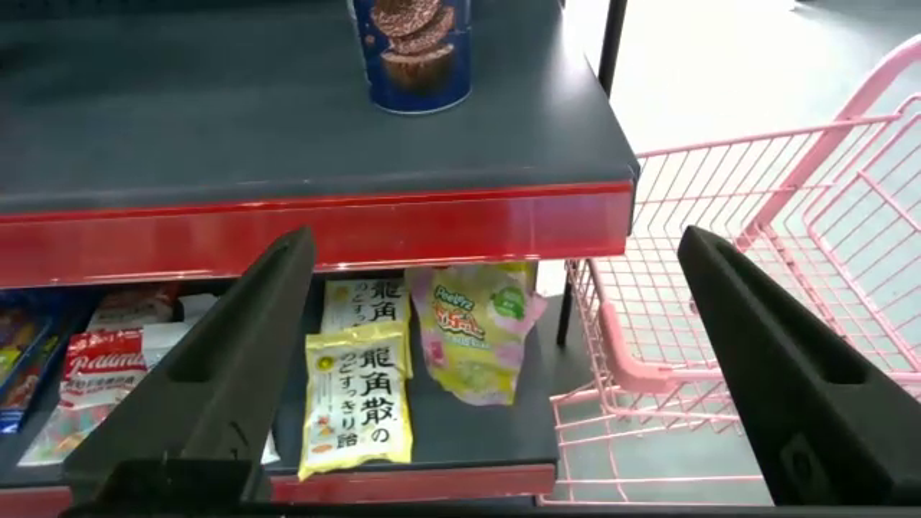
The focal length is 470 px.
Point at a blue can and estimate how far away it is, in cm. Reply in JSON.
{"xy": [413, 30], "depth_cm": 24.4}
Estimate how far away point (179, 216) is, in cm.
23.1
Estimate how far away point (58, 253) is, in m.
0.235
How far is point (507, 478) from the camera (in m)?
0.547
